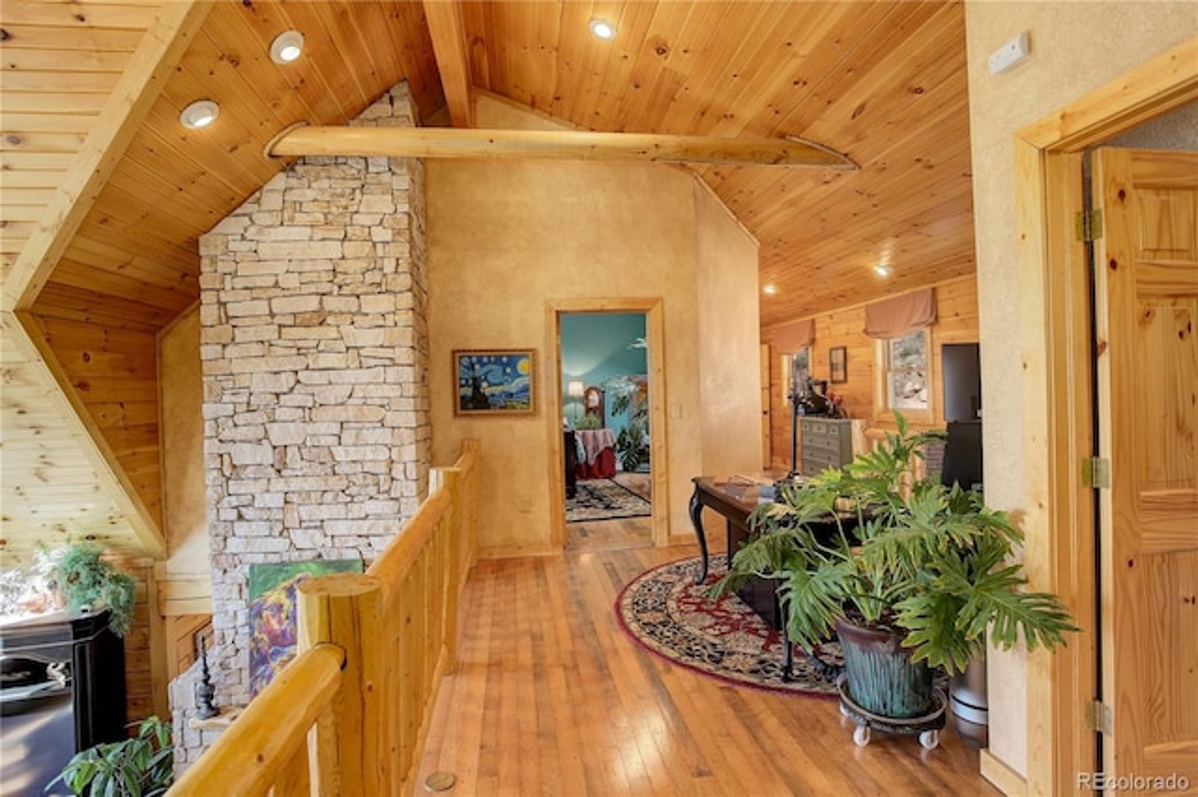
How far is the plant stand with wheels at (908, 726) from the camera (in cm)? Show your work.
Edge pixels: (839, 711), (946, 720)
True size ≈ 38.9 cm
Apparent size = sqrt((946 - 839)^2 + (720 - 711)^2) = 107 px
Focal length ≈ 570 px
Depth = focal length * true size / apparent size = 570 * 38.9 / 107 = 207.2 cm
